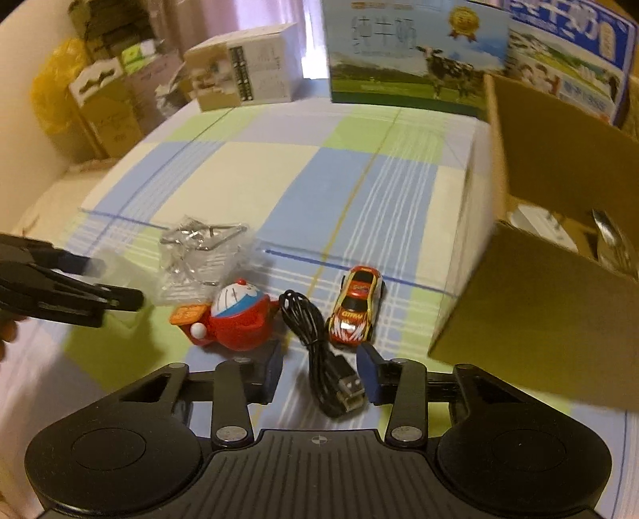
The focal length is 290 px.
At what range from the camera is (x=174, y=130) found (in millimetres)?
442

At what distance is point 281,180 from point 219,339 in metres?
0.199

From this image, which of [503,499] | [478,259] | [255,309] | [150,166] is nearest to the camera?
[503,499]

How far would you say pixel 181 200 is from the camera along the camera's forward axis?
316mm

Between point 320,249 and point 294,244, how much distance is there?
0.024m

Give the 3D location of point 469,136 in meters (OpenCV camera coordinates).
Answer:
(0.211, -0.197, 0.347)

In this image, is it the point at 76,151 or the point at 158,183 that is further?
the point at 76,151

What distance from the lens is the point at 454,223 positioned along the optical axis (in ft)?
0.840

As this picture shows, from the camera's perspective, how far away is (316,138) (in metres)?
0.361

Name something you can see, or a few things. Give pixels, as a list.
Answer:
- black USB cable (320, 351)

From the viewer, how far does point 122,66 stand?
0.894m

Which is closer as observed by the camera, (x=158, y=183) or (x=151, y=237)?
(x=151, y=237)

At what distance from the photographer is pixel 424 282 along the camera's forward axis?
222 millimetres

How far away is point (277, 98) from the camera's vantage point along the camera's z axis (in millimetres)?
439

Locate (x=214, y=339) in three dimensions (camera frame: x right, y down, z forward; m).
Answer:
(-0.070, 0.042, 0.190)

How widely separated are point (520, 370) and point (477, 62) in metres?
0.414

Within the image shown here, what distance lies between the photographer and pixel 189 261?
0.192 metres

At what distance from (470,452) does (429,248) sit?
0.694 ft
